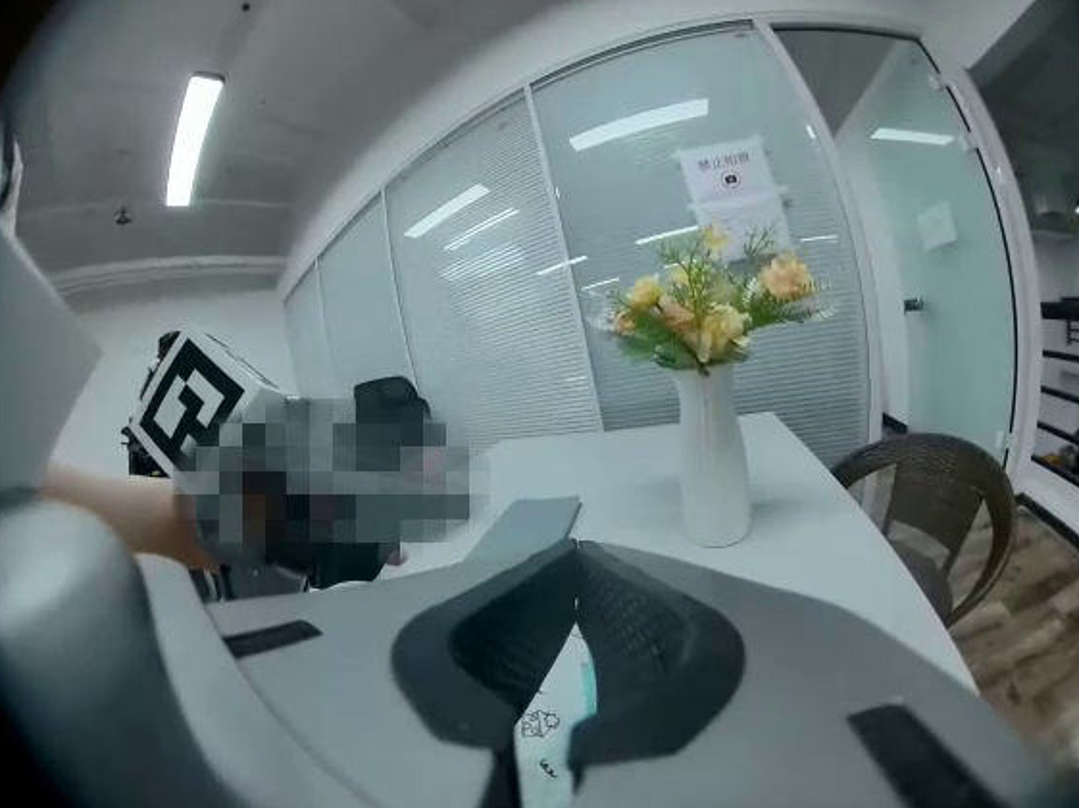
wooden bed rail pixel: not in frame
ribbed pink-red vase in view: no
